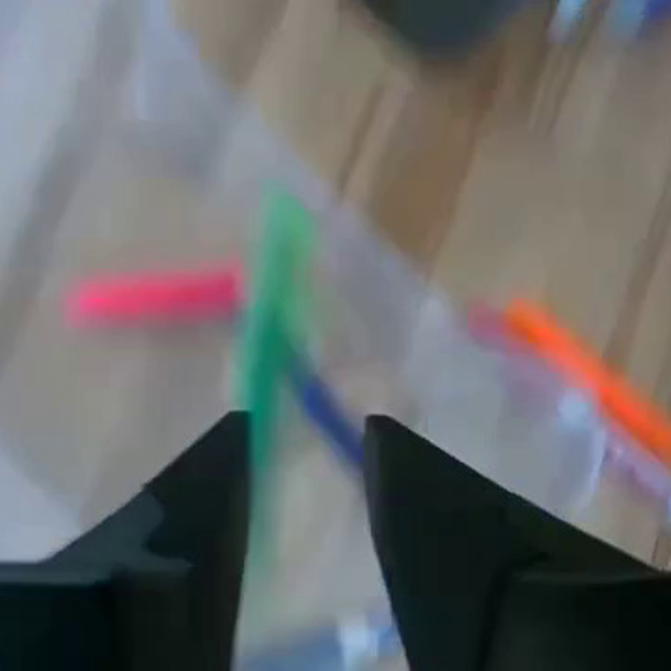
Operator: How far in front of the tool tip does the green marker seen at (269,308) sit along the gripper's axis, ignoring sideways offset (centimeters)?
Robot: approximately 11.4 cm
